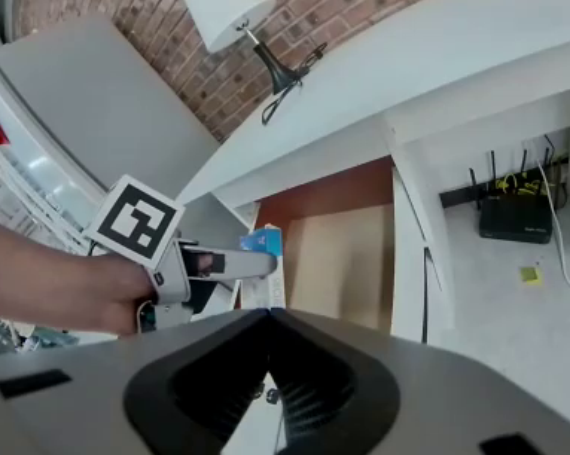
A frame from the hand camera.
> Estimate the camera's range to the point at <323, 265>. A rough figure will do.
Roughly 43 cm from the viewpoint.
> I'd like the distance from the camera to the box at <264, 243>. A rough figure will do.
Maybe 26 cm.
> Looking at this photo, is the point at <296, 385> or the point at <389, 229> farther from where the picture was taken?
The point at <389, 229> is the farther one.
> Do you think the point at <69, 159> or the point at <136, 17> is closer to the camera?
Looks like the point at <69, 159>.
